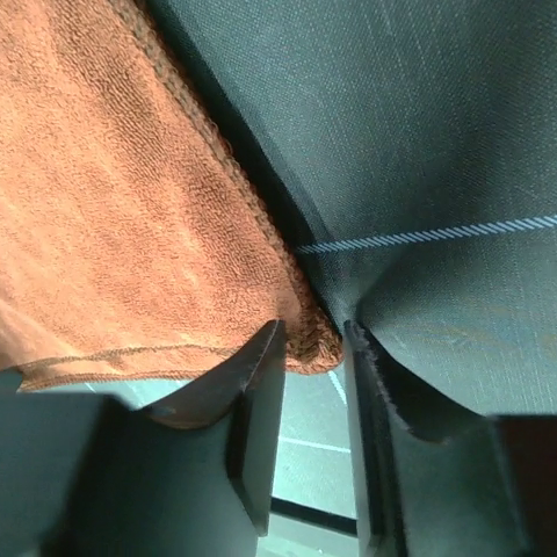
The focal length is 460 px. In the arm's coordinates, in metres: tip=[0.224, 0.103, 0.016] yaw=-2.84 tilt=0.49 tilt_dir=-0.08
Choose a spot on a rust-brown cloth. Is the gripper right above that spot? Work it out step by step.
Rust-brown cloth: at (116, 252)
Going straight down, the gripper lands at: (312, 332)
Gap right in the image ~ -0.079 m
Gap up in the image ~ 0.008 m
Image right, in the arm's axes = (cos(yaw), sin(yaw)) = (cos(-2.84), sin(-2.84)) = (-0.955, -0.297)
Image up, in the arm's axes = (-sin(yaw), cos(yaw)) = (0.297, -0.955)
Move = gap right * image right + gap up * image up = -0.079 * (-0.955, -0.297) + 0.008 * (0.297, -0.955) = (0.078, 0.016) m
Target = tip + move = (0.224, 0.103) + (0.078, 0.016) = (0.302, 0.119) m
Distance to move = sqrt(0.078**2 + 0.016**2) = 0.080 m
Lined up (within 0.02 m)? 0.080 >= 0.02, so no
